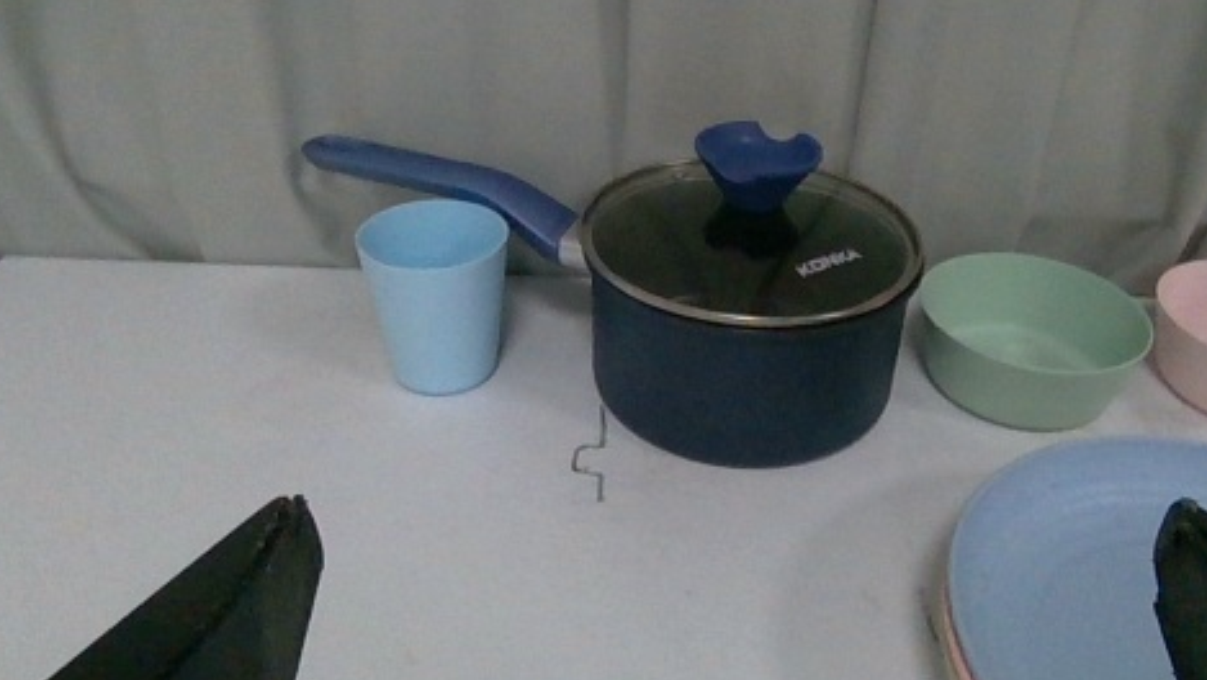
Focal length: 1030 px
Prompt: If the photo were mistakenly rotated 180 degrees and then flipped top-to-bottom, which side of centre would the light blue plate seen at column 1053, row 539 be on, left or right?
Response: left

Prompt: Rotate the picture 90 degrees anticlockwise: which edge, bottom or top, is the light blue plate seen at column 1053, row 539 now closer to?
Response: top

